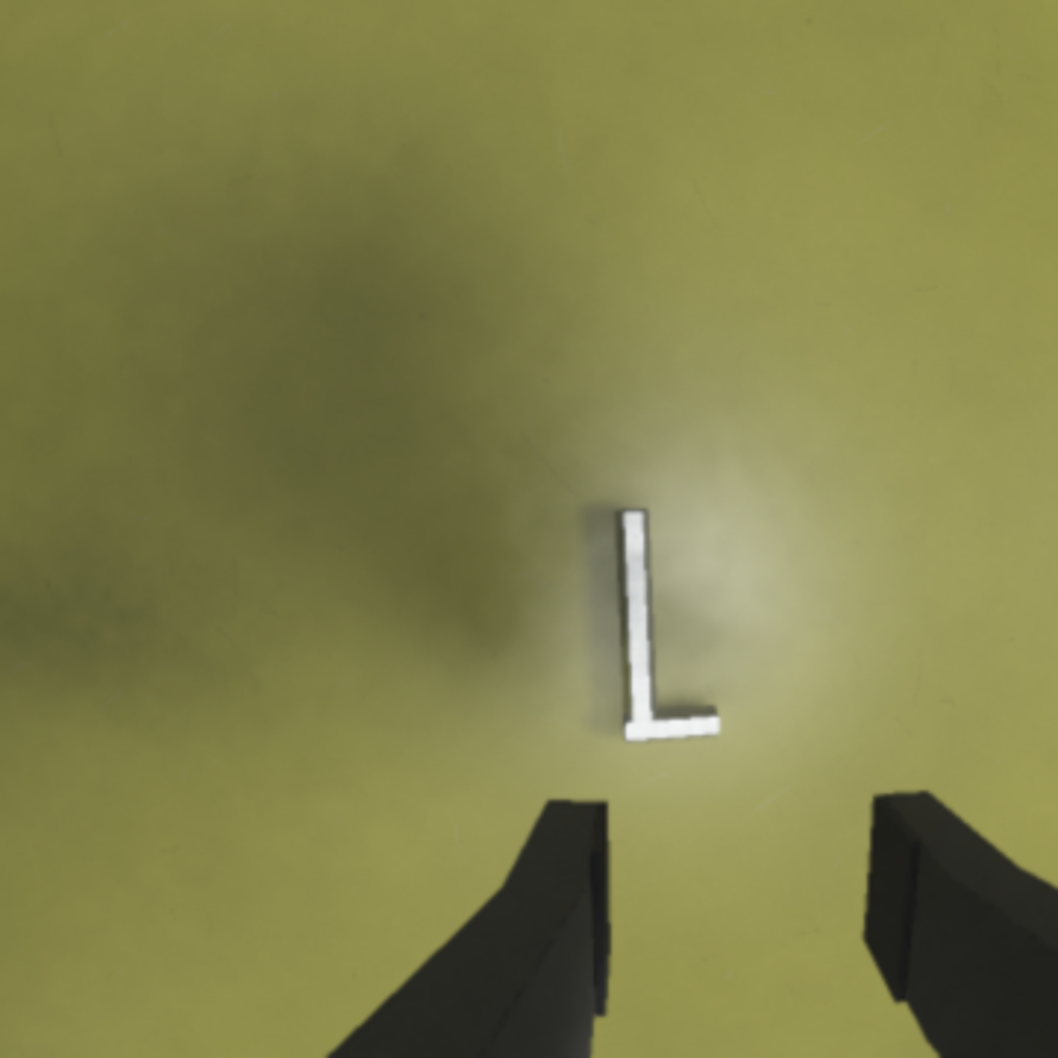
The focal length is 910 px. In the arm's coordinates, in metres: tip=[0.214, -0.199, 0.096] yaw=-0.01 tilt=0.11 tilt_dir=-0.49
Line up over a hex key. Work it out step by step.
Hex key: pixel (642, 645)
Going straight down, the gripper lands at: (662, 704)
Offset right in the picture ≈ -0.006 m
Offset up in the picture ≈ 0.015 m
Picture right, in the arm's axes = (cos(yaw), sin(yaw)) = (cos(-0.01), sin(-0.01)) = (1.000, -0.010)
Picture up, in the arm's axes = (-sin(yaw), cos(yaw)) = (0.010, 1.000)
Move = offset right × picture right + offset up × picture up = -0.006 × (1.000, -0.010) + 0.015 × (0.010, 1.000) = (-0.006, 0.015) m
Target = tip + move = (0.214, -0.199) + (-0.006, 0.015) = (0.208, -0.184) m
Distance to move = √((-0.006)² + 0.015²) = 0.016 m
Lined up before moving (within 0.02 m)? 0.016 < 0.02, so yes
